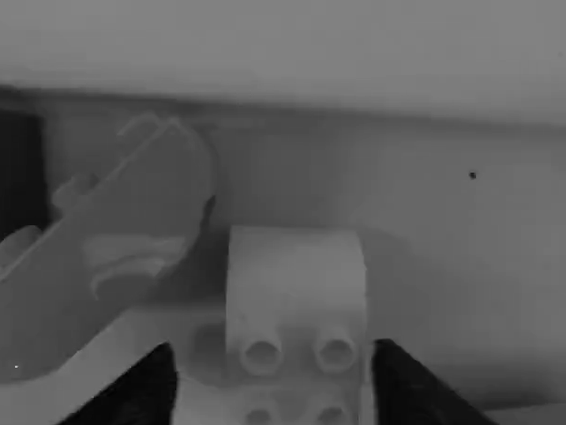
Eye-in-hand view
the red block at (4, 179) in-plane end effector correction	57 millimeters to the left; 48 millimeters up
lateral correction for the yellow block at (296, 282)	4 millimeters to the right
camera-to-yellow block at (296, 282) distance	81 millimeters
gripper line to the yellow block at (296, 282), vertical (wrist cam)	26 millimeters up
